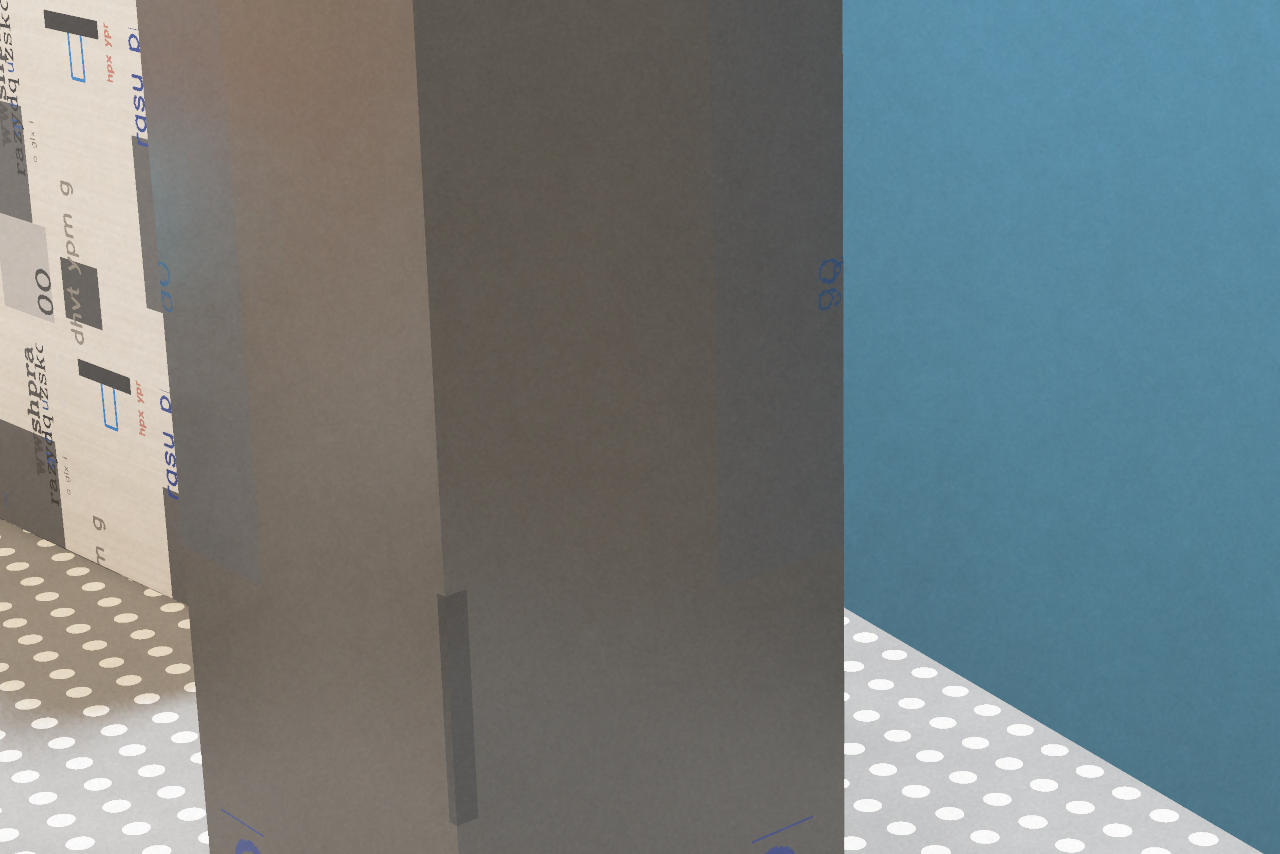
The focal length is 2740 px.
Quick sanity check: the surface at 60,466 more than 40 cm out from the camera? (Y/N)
Y

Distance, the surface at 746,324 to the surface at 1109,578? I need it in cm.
38.9 cm

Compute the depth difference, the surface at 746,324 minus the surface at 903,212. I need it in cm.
-42.3 cm

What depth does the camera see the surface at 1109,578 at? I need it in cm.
75.0 cm

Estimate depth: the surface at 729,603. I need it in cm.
39.3 cm

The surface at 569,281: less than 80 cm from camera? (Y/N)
Y

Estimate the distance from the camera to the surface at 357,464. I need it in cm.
36.8 cm

